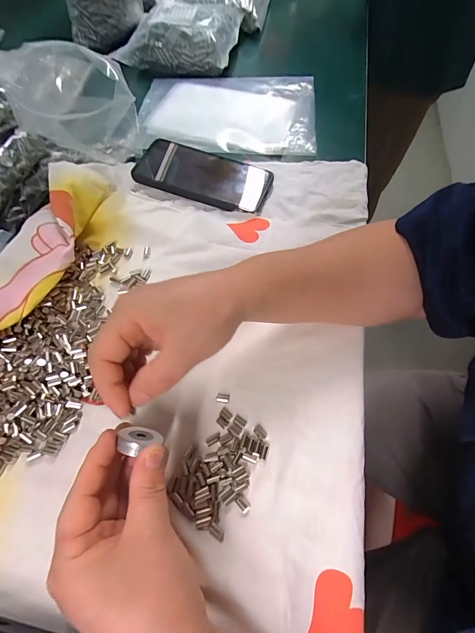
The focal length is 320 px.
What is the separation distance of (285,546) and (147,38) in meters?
0.704

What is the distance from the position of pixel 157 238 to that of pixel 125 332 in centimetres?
20.0

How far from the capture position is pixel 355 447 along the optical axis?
242 millimetres

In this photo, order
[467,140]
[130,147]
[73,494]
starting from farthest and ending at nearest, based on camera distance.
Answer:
[467,140] > [130,147] > [73,494]

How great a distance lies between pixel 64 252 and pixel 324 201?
293 mm

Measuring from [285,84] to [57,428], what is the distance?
0.570m

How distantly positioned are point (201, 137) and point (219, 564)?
0.495m

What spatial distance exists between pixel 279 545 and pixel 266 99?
0.576m

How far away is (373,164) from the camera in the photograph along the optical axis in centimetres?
80.9

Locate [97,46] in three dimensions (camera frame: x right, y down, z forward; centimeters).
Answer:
(-24.3, -47.4, 62.9)

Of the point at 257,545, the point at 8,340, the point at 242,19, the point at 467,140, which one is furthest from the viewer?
the point at 467,140

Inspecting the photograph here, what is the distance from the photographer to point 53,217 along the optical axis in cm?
33.3

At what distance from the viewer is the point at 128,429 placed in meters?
0.207

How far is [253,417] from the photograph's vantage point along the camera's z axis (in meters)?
0.259

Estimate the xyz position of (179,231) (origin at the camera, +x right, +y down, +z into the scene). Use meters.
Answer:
(-0.063, -0.093, 0.374)

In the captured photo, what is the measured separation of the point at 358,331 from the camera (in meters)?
0.290

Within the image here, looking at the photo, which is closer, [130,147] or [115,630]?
[115,630]

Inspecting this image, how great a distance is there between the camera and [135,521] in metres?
0.166

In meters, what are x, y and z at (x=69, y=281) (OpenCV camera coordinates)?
(-0.169, -0.032, 0.338)

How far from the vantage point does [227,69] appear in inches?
21.18

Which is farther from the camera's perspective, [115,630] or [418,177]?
[418,177]

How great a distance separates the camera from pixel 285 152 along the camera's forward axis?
45.3 centimetres

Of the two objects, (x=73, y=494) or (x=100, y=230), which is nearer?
(x=73, y=494)
